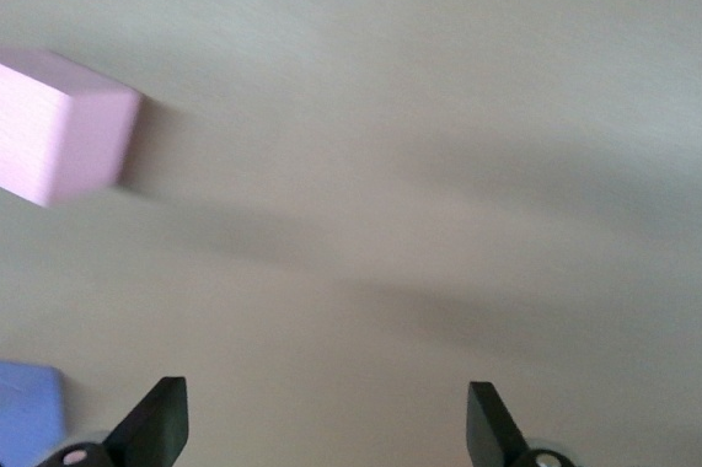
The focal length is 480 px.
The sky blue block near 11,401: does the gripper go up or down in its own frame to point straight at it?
down

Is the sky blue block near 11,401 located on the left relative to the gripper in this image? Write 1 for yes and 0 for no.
1

